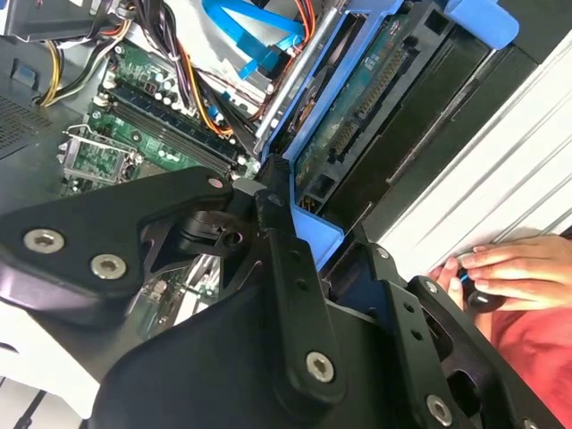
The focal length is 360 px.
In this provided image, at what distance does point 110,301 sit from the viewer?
2.43 inches

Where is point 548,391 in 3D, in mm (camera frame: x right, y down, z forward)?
(407, 276, 541)

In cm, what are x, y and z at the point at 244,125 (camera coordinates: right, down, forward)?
(-3.4, -7.5, 30.3)

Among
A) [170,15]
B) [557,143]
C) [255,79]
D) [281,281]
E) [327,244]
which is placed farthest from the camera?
[557,143]

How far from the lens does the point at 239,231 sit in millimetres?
108

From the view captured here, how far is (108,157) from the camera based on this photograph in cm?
38.4

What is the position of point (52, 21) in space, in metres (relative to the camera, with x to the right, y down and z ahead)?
(-0.150, -0.124, 0.227)

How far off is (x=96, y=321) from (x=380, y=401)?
0.184ft

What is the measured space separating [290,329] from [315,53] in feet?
0.575

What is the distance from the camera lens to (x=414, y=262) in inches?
18.41

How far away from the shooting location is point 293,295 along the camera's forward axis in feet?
0.246

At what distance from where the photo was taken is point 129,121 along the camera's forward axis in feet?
1.171

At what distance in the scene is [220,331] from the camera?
0.068m

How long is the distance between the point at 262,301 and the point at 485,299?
0.436 meters

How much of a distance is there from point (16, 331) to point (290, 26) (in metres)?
0.234

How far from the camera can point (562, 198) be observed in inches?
16.32

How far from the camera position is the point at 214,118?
32.9 cm

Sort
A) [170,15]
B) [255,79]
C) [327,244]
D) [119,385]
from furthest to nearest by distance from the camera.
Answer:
1. [255,79]
2. [170,15]
3. [327,244]
4. [119,385]

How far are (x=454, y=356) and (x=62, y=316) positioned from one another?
0.323 feet

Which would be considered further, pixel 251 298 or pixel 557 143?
pixel 557 143

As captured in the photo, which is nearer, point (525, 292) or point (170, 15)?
point (170, 15)

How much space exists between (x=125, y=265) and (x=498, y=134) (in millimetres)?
415

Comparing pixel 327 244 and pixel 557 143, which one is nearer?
pixel 327 244
